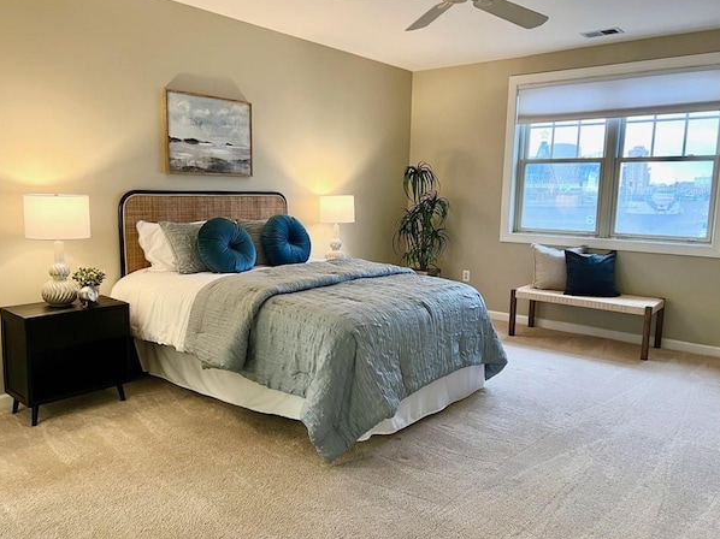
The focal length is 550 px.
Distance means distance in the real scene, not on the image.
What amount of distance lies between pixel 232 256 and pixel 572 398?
7.79 ft

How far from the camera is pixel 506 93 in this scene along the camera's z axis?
17.8 feet

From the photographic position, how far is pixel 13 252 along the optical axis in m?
3.26

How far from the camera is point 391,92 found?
5843mm

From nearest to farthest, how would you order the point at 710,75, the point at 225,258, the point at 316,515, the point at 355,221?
the point at 316,515
the point at 225,258
the point at 710,75
the point at 355,221

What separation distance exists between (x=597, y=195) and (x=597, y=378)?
1.95 metres

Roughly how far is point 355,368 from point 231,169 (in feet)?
7.80

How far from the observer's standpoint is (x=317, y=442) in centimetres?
252

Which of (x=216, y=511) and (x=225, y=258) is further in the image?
(x=225, y=258)

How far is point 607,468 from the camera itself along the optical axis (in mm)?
2606

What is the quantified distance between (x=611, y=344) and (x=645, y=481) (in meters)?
2.48

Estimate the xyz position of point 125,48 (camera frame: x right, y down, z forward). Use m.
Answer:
(-1.55, -1.46, 3.66)

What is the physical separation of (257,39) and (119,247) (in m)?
2.02

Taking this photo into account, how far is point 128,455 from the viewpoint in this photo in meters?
2.66

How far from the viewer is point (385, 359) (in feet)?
9.03

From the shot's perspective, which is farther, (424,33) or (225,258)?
(424,33)

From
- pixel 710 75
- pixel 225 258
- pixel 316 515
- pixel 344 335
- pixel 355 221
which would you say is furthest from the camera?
pixel 355 221

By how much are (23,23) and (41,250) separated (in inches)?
51.7

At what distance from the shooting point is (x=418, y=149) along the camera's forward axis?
20.1 feet

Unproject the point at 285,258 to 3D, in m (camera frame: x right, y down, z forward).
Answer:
(-0.55, -0.08, 4.07)

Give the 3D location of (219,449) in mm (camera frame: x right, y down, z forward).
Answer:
(-699, 897, 2745)

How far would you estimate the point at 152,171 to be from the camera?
3.92 meters

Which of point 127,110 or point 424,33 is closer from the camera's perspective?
point 127,110
